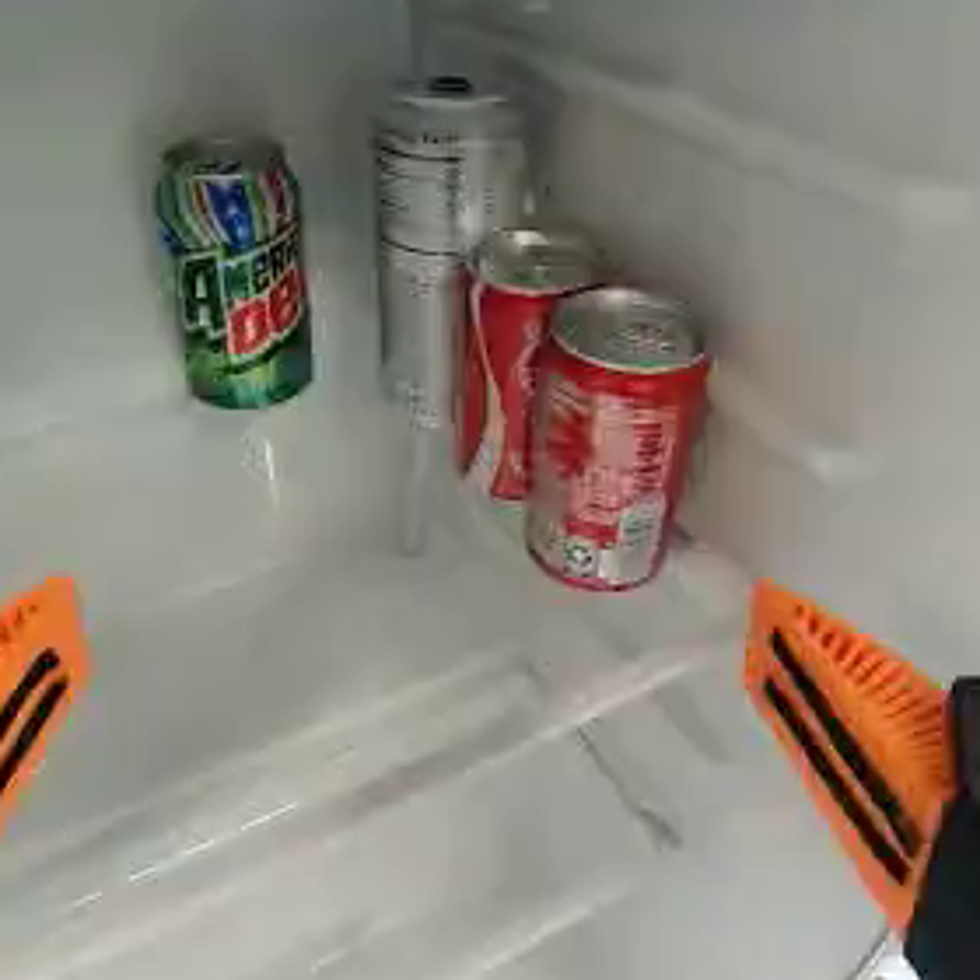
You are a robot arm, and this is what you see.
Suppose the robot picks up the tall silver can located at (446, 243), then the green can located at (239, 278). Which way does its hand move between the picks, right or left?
Left.
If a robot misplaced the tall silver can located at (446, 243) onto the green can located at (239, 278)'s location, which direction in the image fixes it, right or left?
Right.
